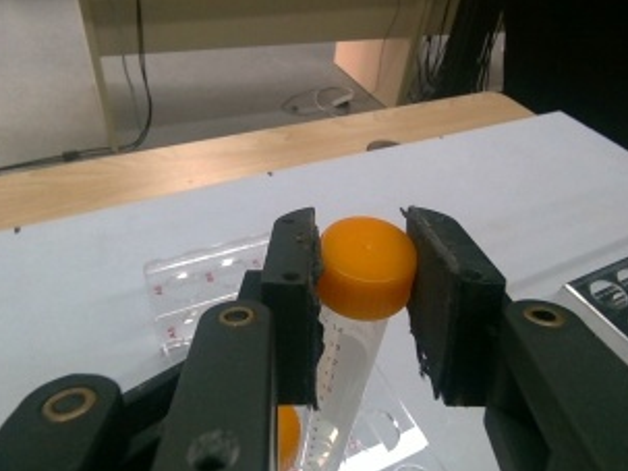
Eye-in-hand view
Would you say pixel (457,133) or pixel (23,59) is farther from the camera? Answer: Pixel (23,59) is farther.
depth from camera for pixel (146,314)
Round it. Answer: 28 centimetres or so.
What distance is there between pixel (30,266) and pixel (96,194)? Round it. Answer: The distance is about 10 centimetres.
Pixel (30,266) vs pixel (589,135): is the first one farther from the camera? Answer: No.
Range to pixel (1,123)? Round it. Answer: Depth: 165 centimetres.
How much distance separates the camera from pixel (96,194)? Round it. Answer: 38 centimetres.
